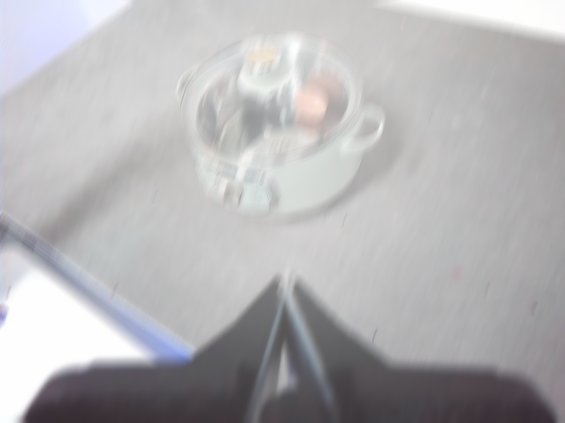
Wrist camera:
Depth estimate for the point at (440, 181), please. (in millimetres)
569
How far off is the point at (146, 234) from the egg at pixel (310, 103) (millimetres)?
310
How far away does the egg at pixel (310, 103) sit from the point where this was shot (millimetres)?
593
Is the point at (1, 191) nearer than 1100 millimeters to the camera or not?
yes
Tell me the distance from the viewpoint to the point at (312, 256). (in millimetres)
531
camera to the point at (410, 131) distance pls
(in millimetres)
628
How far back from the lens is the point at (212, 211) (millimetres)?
593
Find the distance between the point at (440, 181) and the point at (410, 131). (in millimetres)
105
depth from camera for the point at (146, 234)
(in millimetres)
583
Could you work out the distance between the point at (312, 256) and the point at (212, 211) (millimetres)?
169
